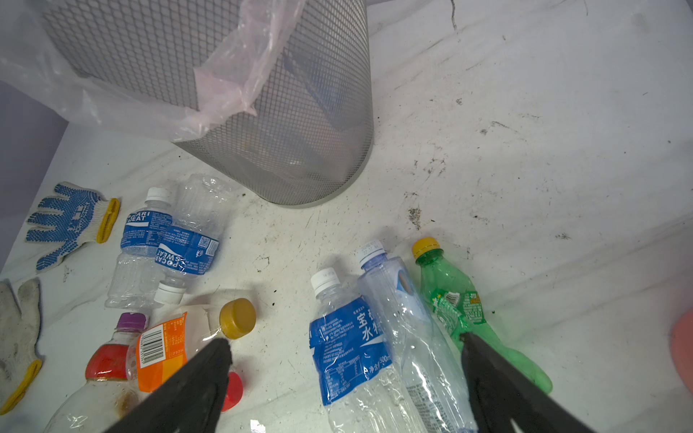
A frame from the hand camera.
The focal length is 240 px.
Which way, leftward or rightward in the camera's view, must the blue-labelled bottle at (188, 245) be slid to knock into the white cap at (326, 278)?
rightward
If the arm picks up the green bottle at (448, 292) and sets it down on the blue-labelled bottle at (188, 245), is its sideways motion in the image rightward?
no
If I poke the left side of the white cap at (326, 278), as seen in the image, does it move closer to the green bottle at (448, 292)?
yes
